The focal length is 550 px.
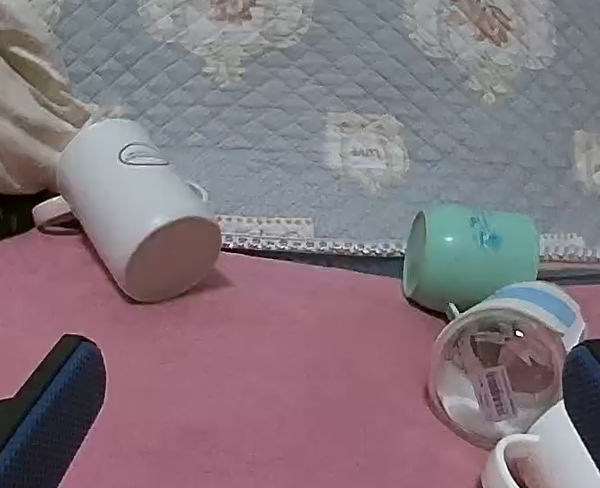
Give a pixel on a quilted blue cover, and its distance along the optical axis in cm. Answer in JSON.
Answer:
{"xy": [378, 68], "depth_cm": 56.7}

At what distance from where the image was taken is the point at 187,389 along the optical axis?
0.271 m

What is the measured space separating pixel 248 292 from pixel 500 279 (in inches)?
7.20

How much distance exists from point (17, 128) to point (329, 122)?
1.036 feet

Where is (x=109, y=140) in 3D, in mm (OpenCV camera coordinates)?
(-131, -68, 355)

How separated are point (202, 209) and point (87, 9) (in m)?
0.363

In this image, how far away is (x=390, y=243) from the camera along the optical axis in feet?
1.693

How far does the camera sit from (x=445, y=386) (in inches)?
11.09

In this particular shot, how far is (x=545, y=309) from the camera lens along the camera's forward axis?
0.279 metres

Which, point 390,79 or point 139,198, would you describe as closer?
point 139,198

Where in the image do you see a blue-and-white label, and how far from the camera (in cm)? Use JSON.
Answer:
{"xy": [544, 299], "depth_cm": 29.3}

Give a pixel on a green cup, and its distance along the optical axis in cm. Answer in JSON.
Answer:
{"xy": [467, 252], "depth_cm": 38.9}

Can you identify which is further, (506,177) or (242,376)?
(506,177)

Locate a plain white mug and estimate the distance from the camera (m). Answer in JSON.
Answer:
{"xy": [145, 215], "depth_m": 0.321}

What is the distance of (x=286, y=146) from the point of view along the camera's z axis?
0.559 meters

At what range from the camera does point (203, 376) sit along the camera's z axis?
0.284 metres

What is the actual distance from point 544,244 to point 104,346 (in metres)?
0.440

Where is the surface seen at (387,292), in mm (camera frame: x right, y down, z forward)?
(70, 40, 436)

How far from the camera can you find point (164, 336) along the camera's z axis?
12.31 inches

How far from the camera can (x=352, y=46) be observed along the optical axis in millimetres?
564

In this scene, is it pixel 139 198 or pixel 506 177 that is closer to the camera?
pixel 139 198
